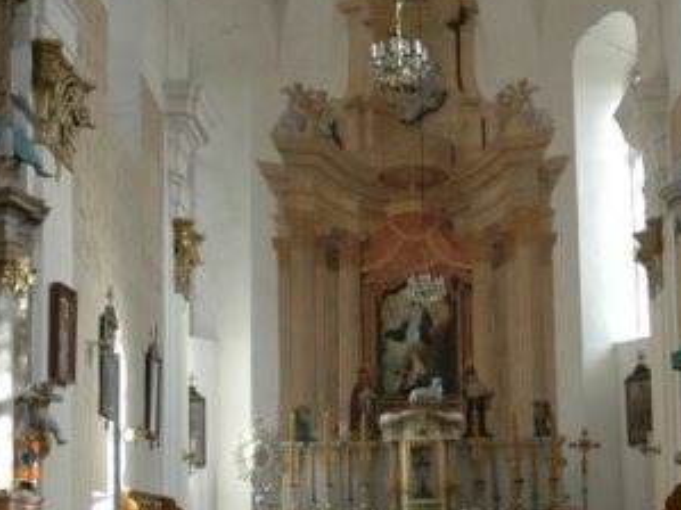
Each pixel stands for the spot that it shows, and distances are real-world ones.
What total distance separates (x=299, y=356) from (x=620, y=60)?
694 centimetres

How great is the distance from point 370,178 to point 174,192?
13.1 ft

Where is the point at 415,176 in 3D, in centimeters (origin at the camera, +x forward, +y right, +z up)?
(2652, 117, 121)

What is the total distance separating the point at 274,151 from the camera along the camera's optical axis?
27.5 m

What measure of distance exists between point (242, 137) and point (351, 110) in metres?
2.56

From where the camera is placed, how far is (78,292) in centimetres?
1681

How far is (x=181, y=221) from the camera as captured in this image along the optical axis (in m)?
24.0

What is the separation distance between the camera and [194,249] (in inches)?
978

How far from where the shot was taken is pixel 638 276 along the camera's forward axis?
85.7 feet

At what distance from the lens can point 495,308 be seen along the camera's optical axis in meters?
26.0

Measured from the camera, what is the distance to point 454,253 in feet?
86.9

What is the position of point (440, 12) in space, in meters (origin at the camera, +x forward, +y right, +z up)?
(26.28, 1.54, 3.70)

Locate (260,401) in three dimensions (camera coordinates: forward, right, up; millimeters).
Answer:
(25767, -1201, -2218)

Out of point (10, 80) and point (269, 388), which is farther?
point (269, 388)

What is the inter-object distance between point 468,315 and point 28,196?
42.2 feet

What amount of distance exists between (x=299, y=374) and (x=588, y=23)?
23.0ft

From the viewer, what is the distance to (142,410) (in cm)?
1994

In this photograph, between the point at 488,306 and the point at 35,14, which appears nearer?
the point at 35,14

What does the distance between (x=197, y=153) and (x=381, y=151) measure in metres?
3.15

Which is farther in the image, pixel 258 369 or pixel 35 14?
pixel 258 369

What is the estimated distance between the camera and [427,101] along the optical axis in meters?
25.9
